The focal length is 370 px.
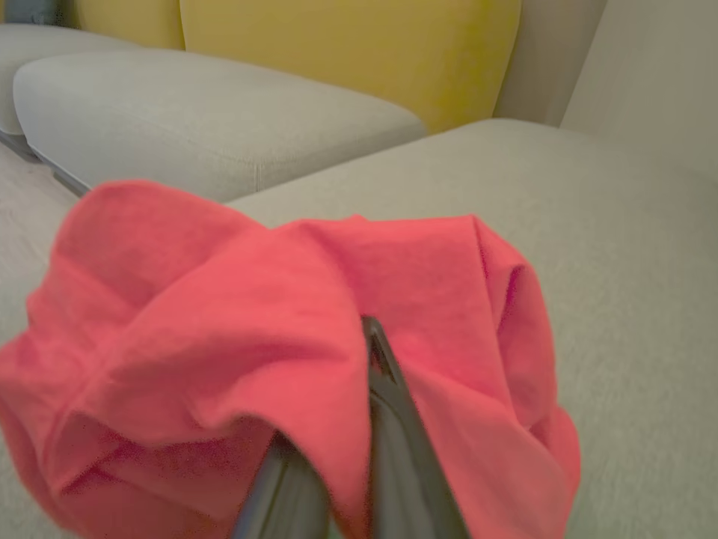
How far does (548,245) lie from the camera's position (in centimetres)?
35.4

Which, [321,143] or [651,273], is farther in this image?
[321,143]

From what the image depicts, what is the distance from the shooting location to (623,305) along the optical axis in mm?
288

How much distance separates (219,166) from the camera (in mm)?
577

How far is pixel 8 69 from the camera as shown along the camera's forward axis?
1.103 metres

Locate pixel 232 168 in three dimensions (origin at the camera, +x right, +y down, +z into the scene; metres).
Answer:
(-0.195, -0.155, 0.567)

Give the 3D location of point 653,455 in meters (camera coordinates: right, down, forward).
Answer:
(0.151, 0.096, 0.190)

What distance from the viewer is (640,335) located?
26.3 cm

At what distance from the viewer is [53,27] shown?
1668mm

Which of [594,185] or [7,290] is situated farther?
[594,185]

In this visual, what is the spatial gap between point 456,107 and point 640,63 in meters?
0.507

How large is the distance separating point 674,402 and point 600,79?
1145 millimetres

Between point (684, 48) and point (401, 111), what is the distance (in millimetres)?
774

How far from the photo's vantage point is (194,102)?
0.723 metres

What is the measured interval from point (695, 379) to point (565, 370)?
0.299 ft

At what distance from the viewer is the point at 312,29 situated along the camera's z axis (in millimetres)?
1088

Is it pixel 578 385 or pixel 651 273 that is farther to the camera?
pixel 651 273

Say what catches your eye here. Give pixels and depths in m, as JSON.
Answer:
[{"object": "yellow backrest", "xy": [349, 53], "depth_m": 1.050}, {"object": "grey-green seat", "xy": [657, 299], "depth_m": 0.300}]
